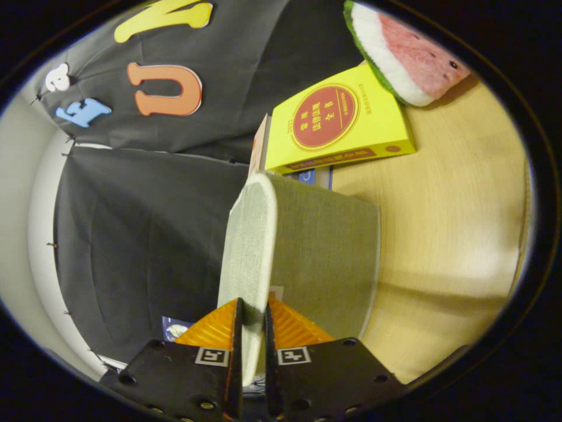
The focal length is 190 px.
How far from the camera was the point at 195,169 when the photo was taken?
841 millimetres

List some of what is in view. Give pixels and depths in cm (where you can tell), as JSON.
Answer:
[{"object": "watermelon-slice plush", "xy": [407, 56]}, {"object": "storage box", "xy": [330, 258], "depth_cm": 17.3}, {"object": "yellow book", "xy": [340, 119], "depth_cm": 23.6}, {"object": "wooden table", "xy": [451, 235]}]

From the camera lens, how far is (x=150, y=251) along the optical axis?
0.807 meters

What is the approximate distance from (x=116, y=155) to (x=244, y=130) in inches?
31.04

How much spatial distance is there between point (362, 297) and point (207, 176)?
2.858ft

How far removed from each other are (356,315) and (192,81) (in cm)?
69.4

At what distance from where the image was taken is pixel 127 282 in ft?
2.464

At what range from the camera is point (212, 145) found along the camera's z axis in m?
0.748

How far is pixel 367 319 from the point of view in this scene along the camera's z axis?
0.188 meters

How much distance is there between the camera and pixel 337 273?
17.3 centimetres

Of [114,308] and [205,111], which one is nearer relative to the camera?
[205,111]

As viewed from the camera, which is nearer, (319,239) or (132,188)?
(319,239)

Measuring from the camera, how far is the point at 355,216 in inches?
7.95

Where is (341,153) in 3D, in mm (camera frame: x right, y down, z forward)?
(86, -92, 246)

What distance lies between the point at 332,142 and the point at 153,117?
72.1 cm

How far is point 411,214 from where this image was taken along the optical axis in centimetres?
18.5

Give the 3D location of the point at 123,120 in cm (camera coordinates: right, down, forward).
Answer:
(-68.3, -48.4, 51.4)
